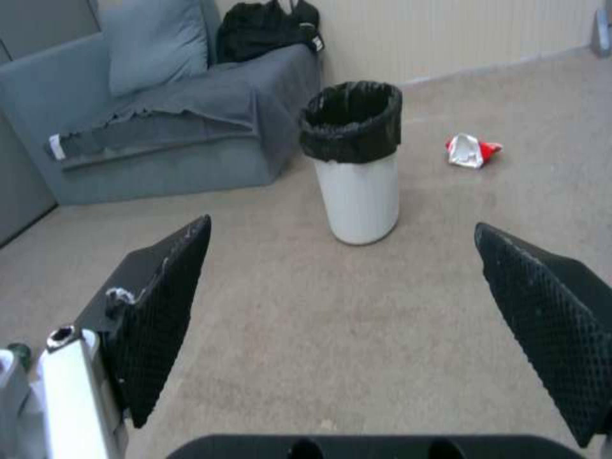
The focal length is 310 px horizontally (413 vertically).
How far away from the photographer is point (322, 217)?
96.5cm

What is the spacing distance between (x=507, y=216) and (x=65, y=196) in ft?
6.69

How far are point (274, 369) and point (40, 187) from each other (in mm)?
1806

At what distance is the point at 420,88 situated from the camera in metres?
1.51

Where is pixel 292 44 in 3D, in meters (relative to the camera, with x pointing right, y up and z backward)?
(-0.069, 0.661, -1.457)

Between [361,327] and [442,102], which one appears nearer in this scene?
[361,327]

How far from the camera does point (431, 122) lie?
122.5cm

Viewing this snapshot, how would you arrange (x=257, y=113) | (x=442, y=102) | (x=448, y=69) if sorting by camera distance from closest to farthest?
(x=257, y=113), (x=442, y=102), (x=448, y=69)

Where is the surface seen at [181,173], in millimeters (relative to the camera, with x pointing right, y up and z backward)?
(-539, 193, -1342)

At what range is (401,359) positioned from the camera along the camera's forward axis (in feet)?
1.88

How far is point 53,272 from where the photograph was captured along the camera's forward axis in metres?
1.22

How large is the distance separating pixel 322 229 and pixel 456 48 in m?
1.09

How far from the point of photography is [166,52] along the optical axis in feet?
5.14

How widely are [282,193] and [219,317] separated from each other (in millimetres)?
467

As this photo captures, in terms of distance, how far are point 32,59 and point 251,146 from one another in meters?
1.26

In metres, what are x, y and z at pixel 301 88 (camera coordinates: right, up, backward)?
(-0.025, 0.461, -1.332)

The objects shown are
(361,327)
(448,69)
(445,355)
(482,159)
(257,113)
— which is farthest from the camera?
(448,69)

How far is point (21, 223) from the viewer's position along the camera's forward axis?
1.64 meters

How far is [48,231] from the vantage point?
154.6 centimetres

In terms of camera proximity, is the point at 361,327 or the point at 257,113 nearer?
the point at 361,327

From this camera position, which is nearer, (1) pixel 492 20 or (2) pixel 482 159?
(2) pixel 482 159

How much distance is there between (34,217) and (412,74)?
2090mm

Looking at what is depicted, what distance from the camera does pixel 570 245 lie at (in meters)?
0.65
